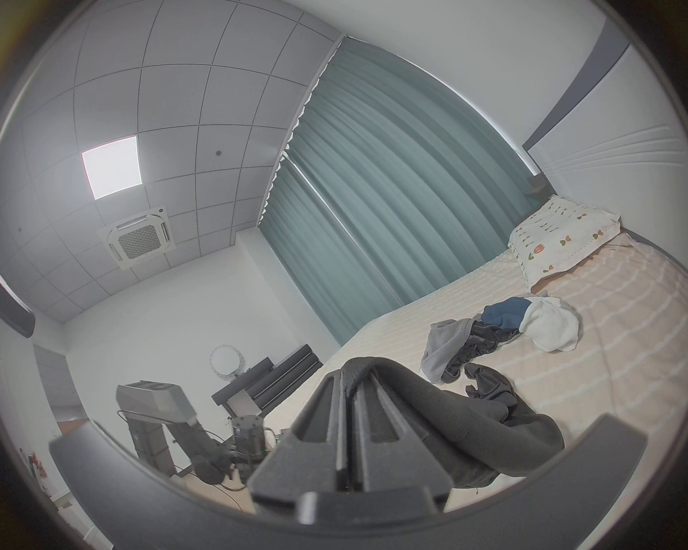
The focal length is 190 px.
- Please report the distance between the lens and the spot at x=209, y=232. Say it as you would aloud.
- Two hundred sixty-two centimetres.
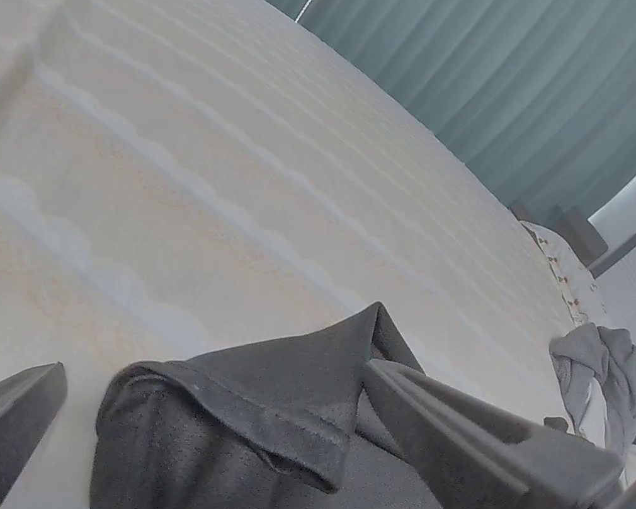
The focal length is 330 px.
- Please report the distance between the lens and the spot at x=441, y=329. Say it as you would aloud.
- Twenty-six centimetres.
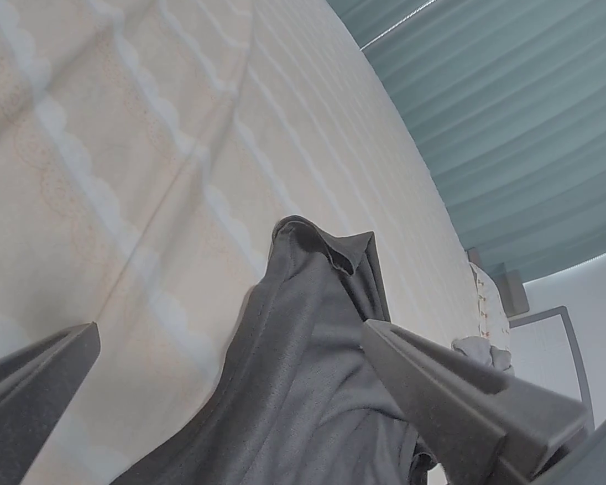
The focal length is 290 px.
- Please report the distance between the lens and the spot at x=22, y=169. Say it as you would aloud.
- Nine centimetres.
